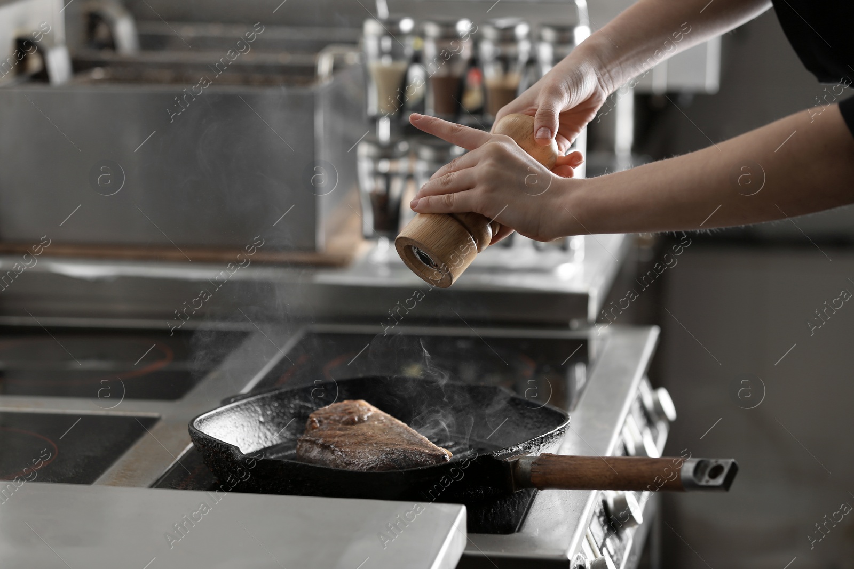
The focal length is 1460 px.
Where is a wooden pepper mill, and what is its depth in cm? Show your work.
Position in the image: (463, 231)
Opposite edges: (417, 274), (533, 117)
Size in the image = sqrt((533 - 417)^2 + (274 - 117)^2) = 195 px
Real size: about 16.7 cm
Depth = focal length * real size / size in the image = 1460 * 16.7 / 195 = 125.0 cm
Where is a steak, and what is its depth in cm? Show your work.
Position in the image: (365, 440)
Opposite edges: (305, 432), (450, 454)
Size in the image = sqrt((450 - 305)^2 + (454 - 432)^2) = 147 px
Real size: about 12.6 cm
Depth = focal length * real size / size in the image = 1460 * 12.6 / 147 = 125.1 cm
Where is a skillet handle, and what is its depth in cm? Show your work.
Position in the image: (623, 473)
Opposite edges: (513, 472), (735, 473)
Size in the image = sqrt((735 - 513)^2 + (473 - 472)^2) = 222 px
Real size: about 17.6 cm
Depth = focal length * real size / size in the image = 1460 * 17.6 / 222 = 115.7 cm
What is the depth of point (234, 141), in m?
1.808
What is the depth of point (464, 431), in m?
1.373
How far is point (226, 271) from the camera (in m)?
1.822
